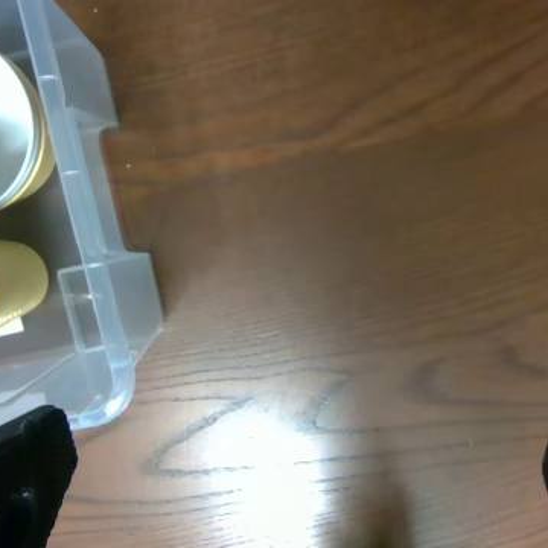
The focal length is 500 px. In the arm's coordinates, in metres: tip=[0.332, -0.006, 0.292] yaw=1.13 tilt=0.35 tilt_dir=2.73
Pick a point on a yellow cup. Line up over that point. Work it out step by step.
Yellow cup: at (9, 259)
Going straight down, the gripper lands at: (308, 286)
Offset right in the image ≈ -0.209 m
Offset up in the image ≈ 0.023 m
Image right, in the arm's axes = (cos(yaw), sin(yaw)) = (cos(1.13), sin(1.13)) = (0.427, 0.904)
Image up, in the arm's axes = (-sin(yaw), cos(yaw)) = (-0.904, 0.427)
Move = offset right × image right + offset up × image up = -0.209 × (0.427, 0.904) + 0.023 × (-0.904, 0.427) = (-0.110, -0.179) m
Goal = tip + move = (0.332, -0.006) + (-0.110, -0.179) = (0.222, -0.185) m
Distance to move = √((-0.110)² + (-0.179)²) = 0.210 m
Lined up to begin with (within 0.02 m)? 0.210 ≥ 0.02, so no
